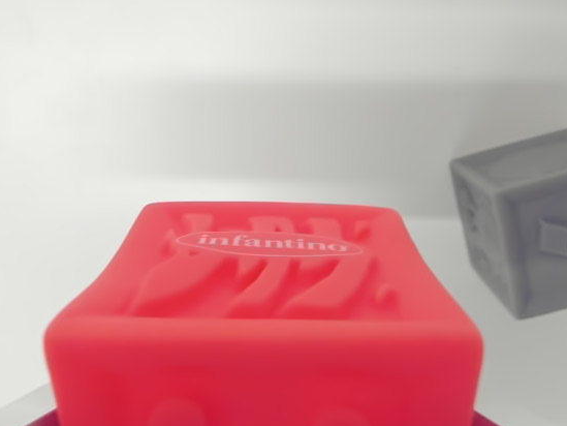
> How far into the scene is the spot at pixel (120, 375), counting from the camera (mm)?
68 millimeters
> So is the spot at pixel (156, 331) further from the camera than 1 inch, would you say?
yes
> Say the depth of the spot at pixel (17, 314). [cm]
26.1 centimeters
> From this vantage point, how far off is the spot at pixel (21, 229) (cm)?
24.8 centimeters
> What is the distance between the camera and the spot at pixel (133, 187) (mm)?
242 millimeters
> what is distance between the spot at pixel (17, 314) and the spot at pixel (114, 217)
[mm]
72 millimeters
